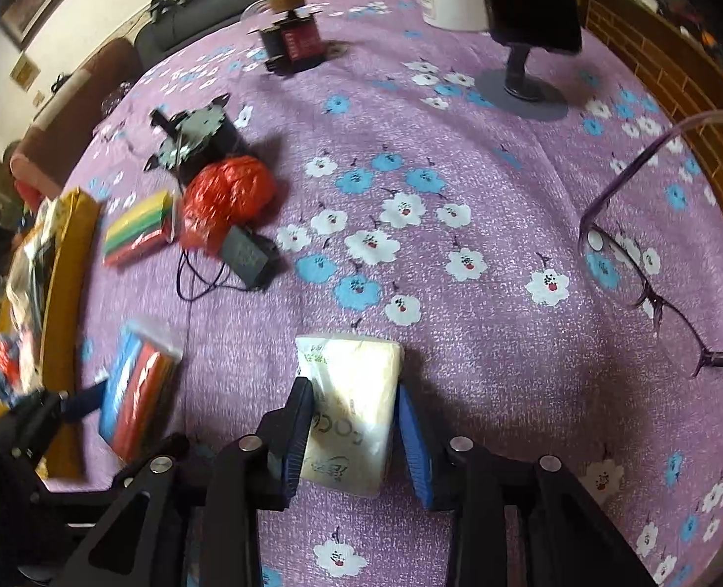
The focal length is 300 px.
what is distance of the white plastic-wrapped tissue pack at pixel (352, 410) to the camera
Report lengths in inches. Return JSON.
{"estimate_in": 4.3}

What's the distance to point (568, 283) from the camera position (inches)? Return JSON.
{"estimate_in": 4.9}

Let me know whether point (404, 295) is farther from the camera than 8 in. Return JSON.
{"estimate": false}

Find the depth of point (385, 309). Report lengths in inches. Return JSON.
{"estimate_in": 5.8}

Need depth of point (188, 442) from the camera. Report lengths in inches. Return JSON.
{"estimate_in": 5.5}

